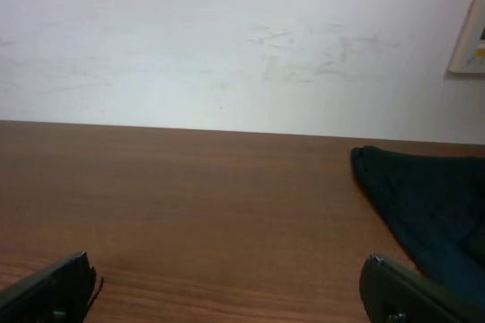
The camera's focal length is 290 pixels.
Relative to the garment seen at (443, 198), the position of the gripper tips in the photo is lower.
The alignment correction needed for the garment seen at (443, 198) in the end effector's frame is 29.7 centimeters right and 14.2 centimeters down.
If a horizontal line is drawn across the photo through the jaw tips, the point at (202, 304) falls below it.
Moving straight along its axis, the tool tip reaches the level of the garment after 27.2 centimeters.
